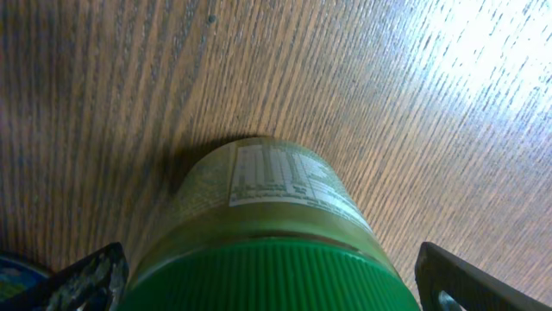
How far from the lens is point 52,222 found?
115 millimetres

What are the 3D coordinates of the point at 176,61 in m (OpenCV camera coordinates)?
(-0.033, -0.031, 0.095)

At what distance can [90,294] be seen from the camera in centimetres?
7.1

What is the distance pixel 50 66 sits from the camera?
93 millimetres

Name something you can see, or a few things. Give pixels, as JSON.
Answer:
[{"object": "small jar", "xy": [260, 190]}]

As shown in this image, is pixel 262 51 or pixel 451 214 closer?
pixel 262 51

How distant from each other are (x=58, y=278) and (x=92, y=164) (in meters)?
0.049

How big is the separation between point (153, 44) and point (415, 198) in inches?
4.66

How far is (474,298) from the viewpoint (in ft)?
0.206

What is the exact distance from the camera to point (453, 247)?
13.2 cm

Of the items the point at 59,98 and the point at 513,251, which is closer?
the point at 59,98

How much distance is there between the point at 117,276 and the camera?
8.3 cm

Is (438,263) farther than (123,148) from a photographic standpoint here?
No

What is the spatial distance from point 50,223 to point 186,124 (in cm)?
7.3

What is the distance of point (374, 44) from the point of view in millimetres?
96

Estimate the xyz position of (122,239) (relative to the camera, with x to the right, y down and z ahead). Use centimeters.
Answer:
(-6.5, 3.7, 12.0)

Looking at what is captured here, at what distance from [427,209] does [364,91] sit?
62 mm

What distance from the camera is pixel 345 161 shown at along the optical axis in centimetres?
11.2
